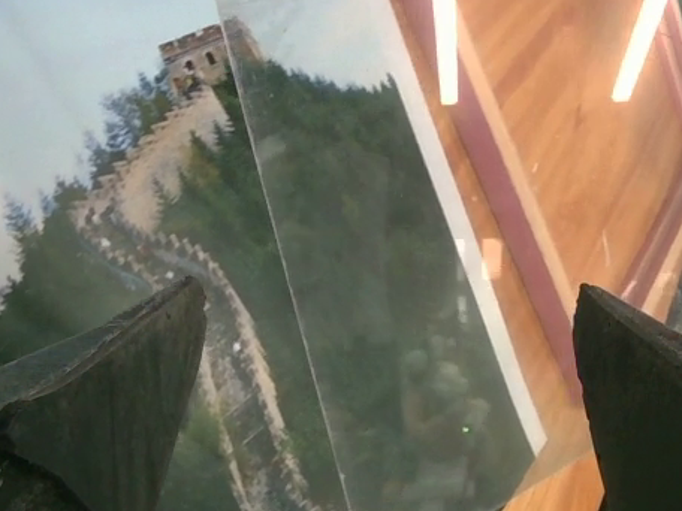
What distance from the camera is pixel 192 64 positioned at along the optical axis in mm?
236

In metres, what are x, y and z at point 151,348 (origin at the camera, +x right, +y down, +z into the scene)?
(-0.034, 0.017, 0.120)

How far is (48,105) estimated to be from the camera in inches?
7.99

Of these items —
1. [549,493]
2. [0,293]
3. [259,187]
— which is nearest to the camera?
[0,293]

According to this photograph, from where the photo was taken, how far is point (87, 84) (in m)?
0.21

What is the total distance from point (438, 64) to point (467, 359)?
0.515 feet

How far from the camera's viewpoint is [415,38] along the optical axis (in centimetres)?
32.7

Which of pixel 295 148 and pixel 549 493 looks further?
pixel 549 493

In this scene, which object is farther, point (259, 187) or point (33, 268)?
point (259, 187)

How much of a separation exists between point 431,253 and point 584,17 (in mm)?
255

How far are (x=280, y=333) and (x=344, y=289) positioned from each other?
0.04 metres

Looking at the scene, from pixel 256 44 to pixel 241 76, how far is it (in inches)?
0.64

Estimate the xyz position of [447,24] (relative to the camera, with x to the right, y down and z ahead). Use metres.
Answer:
(0.059, -0.127, 0.345)

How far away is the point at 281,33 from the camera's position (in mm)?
264

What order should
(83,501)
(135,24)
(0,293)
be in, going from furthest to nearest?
(135,24) → (0,293) → (83,501)

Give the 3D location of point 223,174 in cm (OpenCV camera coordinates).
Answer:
(-4.3, -3.0, 24.3)

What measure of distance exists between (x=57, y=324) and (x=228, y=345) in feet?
0.20

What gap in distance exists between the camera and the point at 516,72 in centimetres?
38.9

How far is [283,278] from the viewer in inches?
10.22

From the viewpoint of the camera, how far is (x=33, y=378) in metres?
0.09

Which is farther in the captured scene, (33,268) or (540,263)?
(540,263)

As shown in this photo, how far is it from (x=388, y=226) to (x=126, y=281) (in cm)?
12.6

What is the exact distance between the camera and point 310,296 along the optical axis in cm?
26.9
